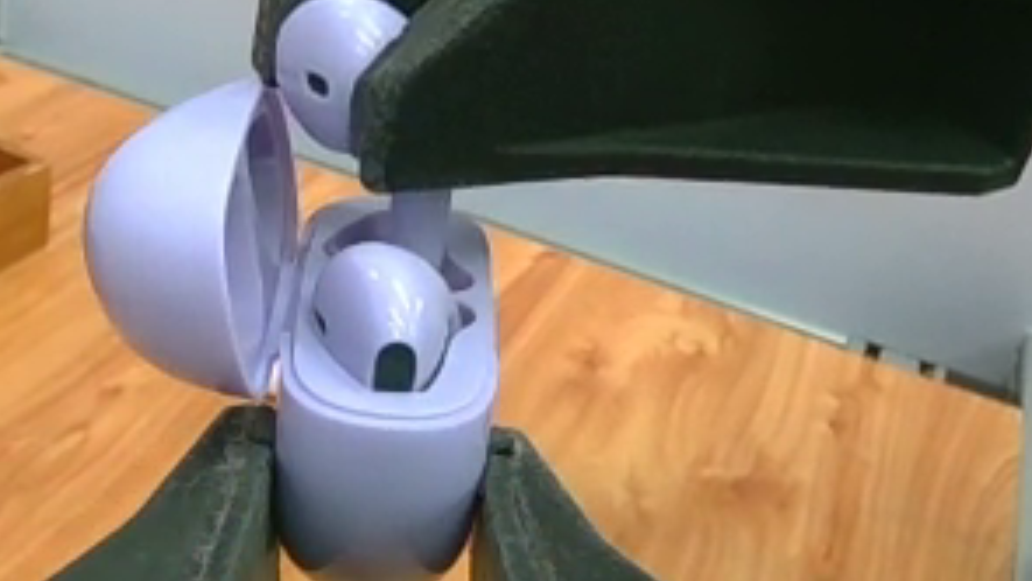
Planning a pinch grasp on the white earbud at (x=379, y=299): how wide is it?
1.3 cm
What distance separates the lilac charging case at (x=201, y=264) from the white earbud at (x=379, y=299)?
1.6 cm
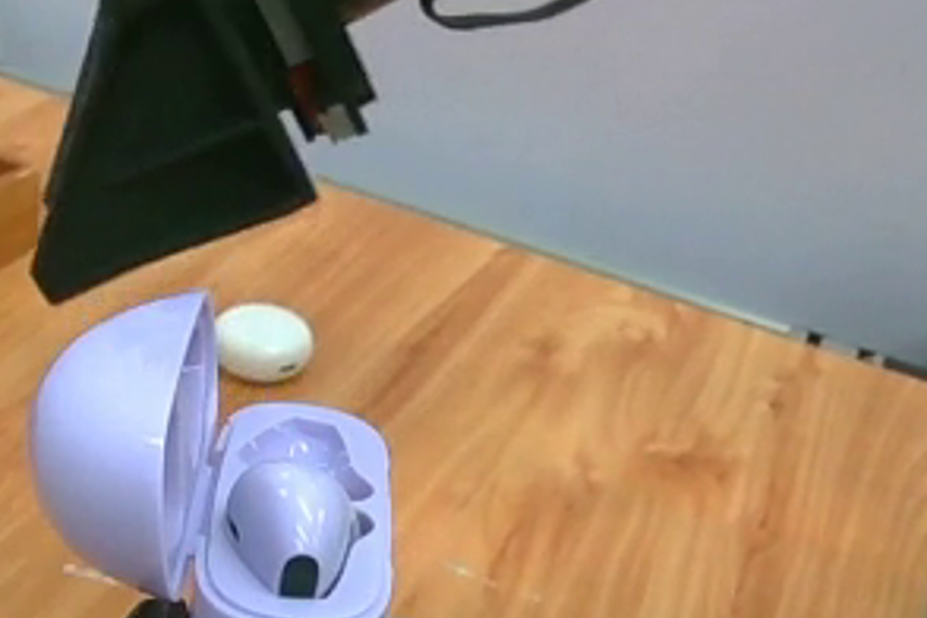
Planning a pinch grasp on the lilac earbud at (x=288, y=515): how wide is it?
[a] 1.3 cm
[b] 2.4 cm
[a] 1.3 cm
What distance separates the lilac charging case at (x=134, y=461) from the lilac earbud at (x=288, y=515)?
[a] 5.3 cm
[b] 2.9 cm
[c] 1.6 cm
[c] 1.6 cm
